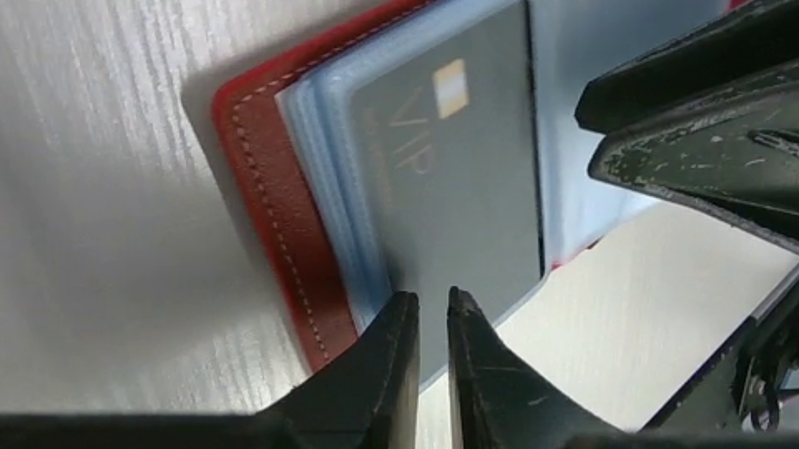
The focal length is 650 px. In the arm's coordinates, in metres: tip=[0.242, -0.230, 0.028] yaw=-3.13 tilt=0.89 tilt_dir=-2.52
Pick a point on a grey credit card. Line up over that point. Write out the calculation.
Grey credit card: at (442, 123)
Spot straight below the gripper: (384, 283)
Error right in the image ≈ 0.007 m
Error up in the image ≈ 0.041 m
Image right, in the arm's axes = (cos(yaw), sin(yaw)) = (cos(-3.13), sin(-3.13)) = (-1.000, -0.012)
Image up, in the arm's axes = (-sin(yaw), cos(yaw)) = (0.012, -1.000)
Move = error right · image right + error up · image up = 0.007 · (-1.000, -0.012) + 0.041 · (0.012, -1.000) = (-0.007, -0.041) m
Target = tip + move = (0.242, -0.230) + (-0.007, -0.041) = (0.235, -0.271) m
Length of the move = √((-0.007)² + (-0.041)²) = 0.042 m
Lined up to begin with (within 0.02 m)? 0.042 ≥ 0.02, so no
